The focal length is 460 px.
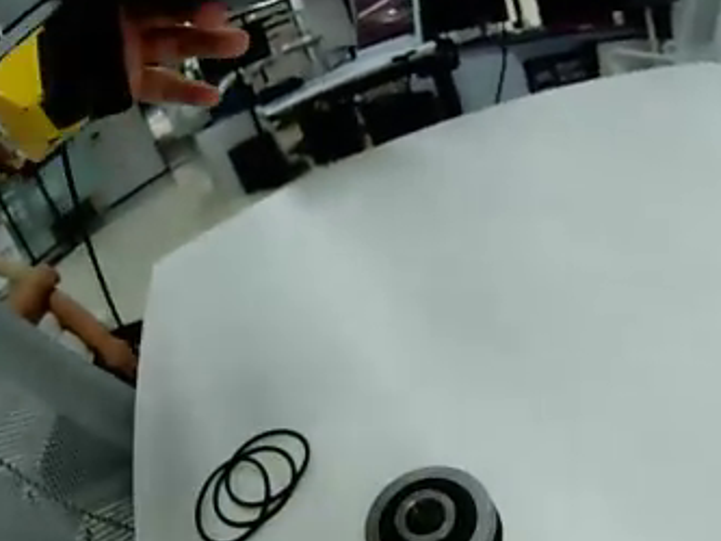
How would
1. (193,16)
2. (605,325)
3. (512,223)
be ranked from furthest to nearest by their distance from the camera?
(512,223), (605,325), (193,16)

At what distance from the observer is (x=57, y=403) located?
0.243 meters

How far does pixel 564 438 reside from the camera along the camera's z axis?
14.9 centimetres

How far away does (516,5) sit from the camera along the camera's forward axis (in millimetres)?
3224

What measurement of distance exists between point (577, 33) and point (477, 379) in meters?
2.224

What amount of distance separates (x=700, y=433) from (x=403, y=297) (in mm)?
177

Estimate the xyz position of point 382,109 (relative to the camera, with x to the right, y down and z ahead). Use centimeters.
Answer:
(10.5, -99.8, 270.5)

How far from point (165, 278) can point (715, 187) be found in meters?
0.524

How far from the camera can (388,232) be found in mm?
355

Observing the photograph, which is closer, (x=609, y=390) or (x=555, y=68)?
(x=609, y=390)

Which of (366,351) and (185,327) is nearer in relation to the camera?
(366,351)

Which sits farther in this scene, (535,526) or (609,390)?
(609,390)

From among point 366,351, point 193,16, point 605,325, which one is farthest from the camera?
point 366,351

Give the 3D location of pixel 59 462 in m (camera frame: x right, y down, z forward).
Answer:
(-0.189, 0.103, 0.217)

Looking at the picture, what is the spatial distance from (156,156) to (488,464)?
5.683m

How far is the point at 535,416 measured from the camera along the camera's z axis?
162mm

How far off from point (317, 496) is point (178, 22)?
203mm

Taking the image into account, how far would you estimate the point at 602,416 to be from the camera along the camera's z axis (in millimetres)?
150

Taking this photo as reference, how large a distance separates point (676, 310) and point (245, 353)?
0.802ft

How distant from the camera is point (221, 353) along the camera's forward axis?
28.8 cm

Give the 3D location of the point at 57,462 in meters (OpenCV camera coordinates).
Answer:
(-0.190, 0.102, 0.216)

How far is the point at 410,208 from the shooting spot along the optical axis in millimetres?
381

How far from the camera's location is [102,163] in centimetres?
485.8
